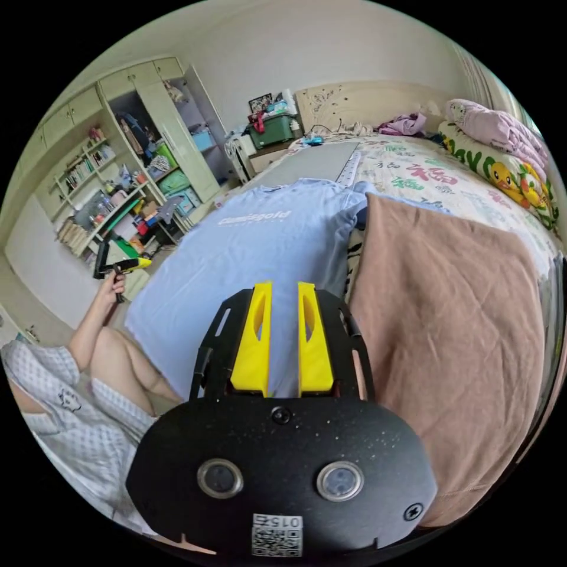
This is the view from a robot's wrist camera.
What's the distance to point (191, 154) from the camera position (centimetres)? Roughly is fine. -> About 257 centimetres.
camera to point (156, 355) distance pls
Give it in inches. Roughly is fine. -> About 18 inches.
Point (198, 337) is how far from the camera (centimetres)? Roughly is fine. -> That's 42 centimetres.
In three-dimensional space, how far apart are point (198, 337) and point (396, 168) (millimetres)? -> They're about 1339 millimetres apart.
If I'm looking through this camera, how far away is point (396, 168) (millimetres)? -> 739 millimetres from the camera.
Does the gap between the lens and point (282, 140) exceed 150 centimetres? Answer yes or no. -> yes
